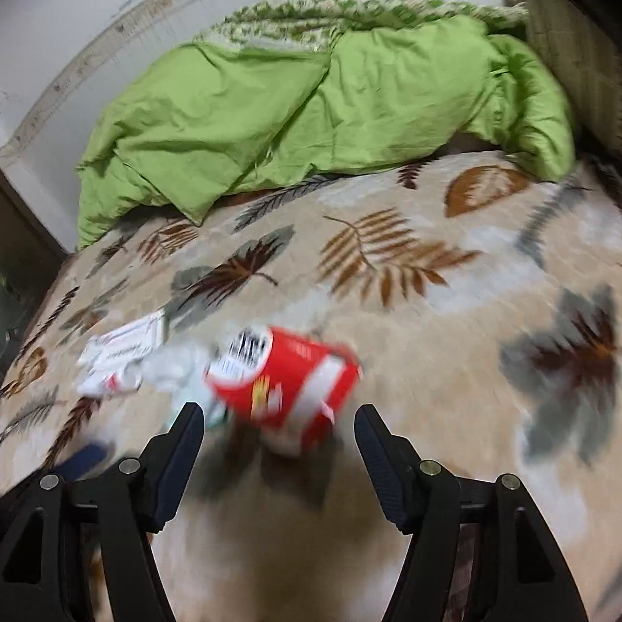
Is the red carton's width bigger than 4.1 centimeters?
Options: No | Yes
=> Yes
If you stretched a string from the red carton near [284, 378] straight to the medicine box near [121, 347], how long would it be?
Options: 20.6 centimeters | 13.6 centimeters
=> 20.6 centimeters
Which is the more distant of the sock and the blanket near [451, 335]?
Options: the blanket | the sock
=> the sock
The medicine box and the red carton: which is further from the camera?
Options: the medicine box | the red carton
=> the medicine box
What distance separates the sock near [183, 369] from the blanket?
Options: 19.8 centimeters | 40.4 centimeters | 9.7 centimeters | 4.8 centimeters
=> 19.8 centimeters
